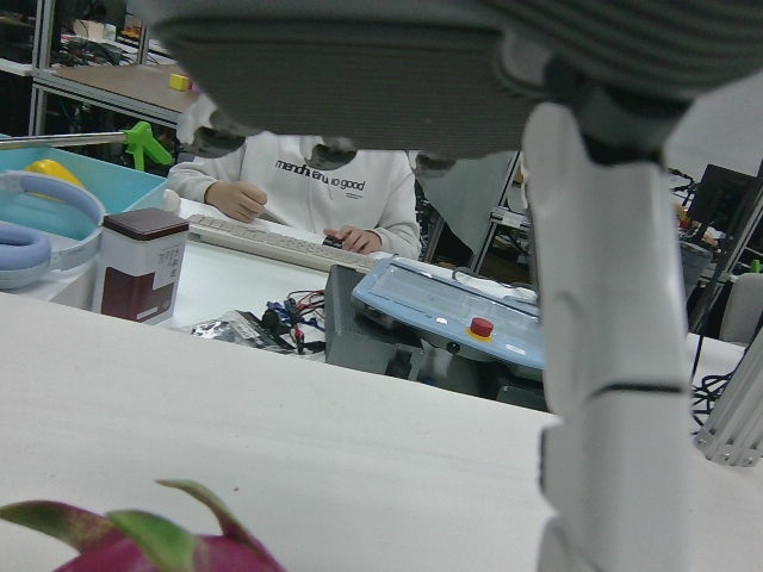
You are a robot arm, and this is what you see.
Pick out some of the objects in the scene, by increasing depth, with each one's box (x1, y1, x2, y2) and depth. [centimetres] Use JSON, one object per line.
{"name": "blue control panel box", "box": [352, 257, 545, 371], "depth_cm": 75.0}
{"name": "blue plastic bin", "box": [0, 148, 166, 240], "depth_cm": 87.9}
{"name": "white keyboard", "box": [188, 214, 377, 273], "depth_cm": 99.1}

